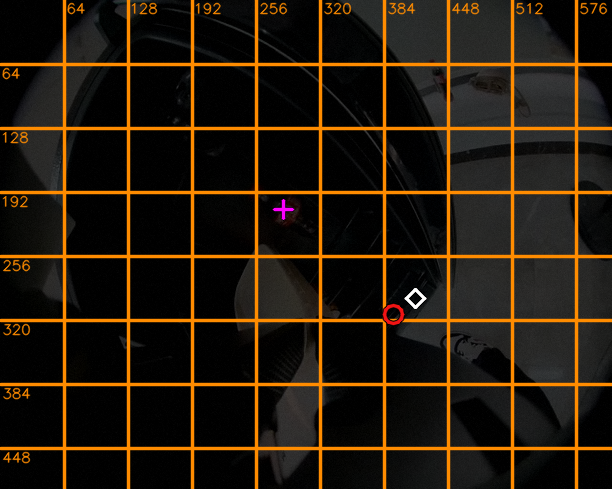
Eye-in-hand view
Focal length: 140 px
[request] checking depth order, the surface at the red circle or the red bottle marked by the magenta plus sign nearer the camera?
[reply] the red bottle marked by the magenta plus sign
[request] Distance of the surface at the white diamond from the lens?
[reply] approx. 24.6 inches
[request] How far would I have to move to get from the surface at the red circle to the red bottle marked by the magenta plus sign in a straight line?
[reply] approx. 28.8 inches
